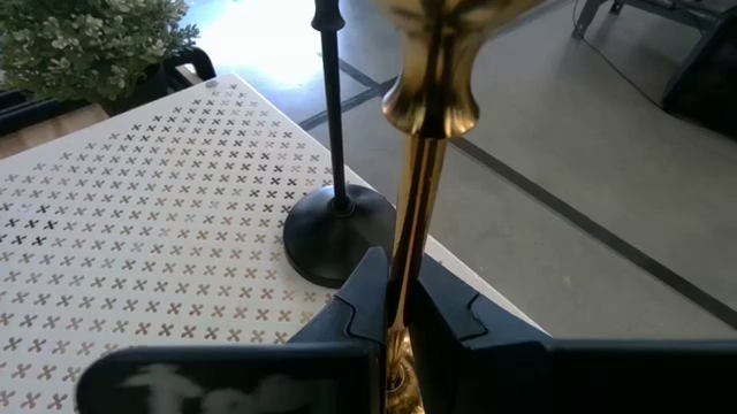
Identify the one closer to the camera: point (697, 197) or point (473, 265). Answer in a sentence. Point (473, 265) sits closer.
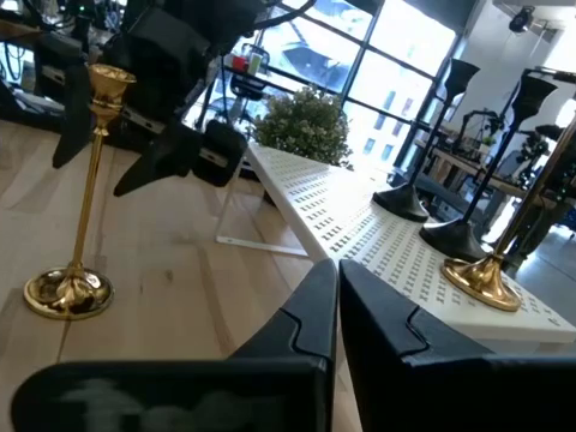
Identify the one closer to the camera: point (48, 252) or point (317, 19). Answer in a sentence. Point (48, 252) sits closer.
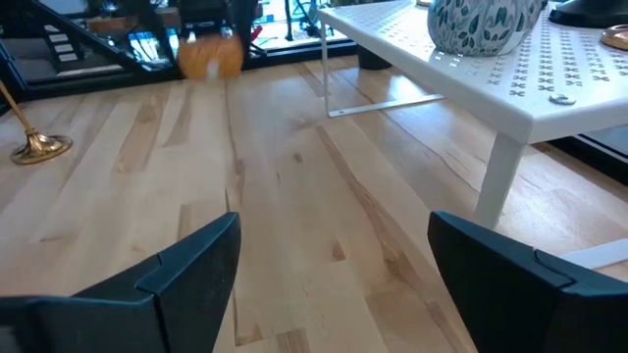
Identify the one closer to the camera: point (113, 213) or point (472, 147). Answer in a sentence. Point (113, 213) sits closer.
